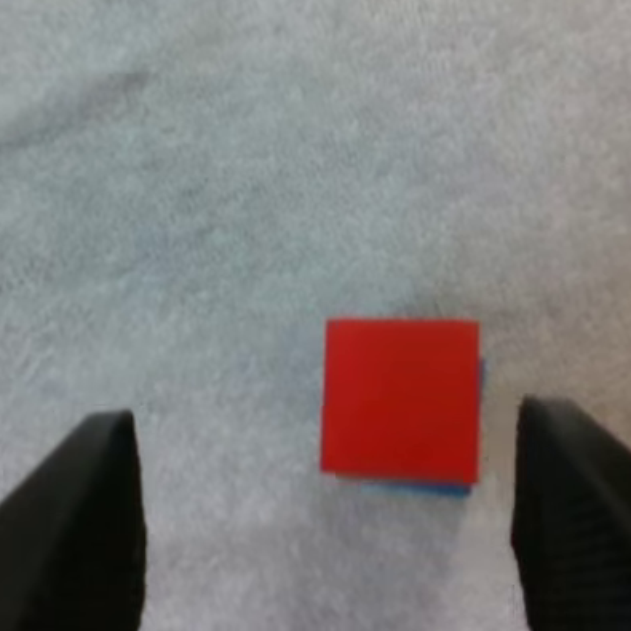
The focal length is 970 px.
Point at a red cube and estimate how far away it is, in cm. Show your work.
Pixel: (401, 400)
Edges: (398, 482), (403, 318)
Apparent size = sqrt((403 - 398)^2 + (482 - 318)^2) = 164 px
Physical size ≈ 4.1 cm
Distance from the camera = focal length * physical size / apparent size = 970 * 4.1 / 164 = 24.2 cm
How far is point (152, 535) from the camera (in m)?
0.321
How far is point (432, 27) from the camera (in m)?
0.343
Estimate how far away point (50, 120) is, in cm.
36.1
